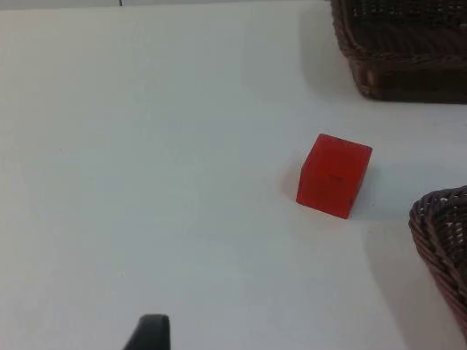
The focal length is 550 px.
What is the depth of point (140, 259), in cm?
47.8
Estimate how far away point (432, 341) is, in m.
0.419
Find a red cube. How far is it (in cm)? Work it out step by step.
Position in the image: (332, 175)
Edge pixels: (320, 210), (343, 140)
Span in pixels = sqrt((343 - 320)**2 + (210 - 140)**2) = 74 px
True span ~ 6.6 cm
Distance = focal length * true span / span in pixels = 550 * 6.6 / 74 = 49.1 cm
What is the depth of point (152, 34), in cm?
70.5
